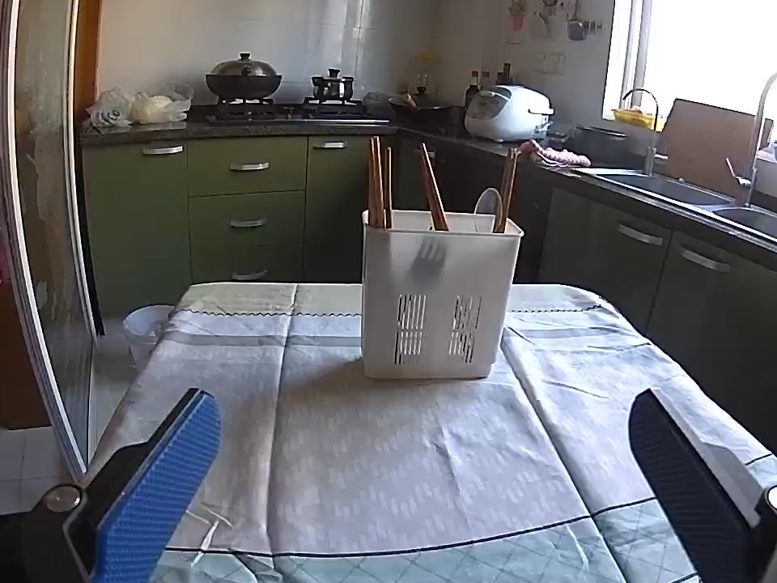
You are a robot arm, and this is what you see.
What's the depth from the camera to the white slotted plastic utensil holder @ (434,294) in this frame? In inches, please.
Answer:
17.8in
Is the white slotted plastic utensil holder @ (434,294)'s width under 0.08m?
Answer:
No
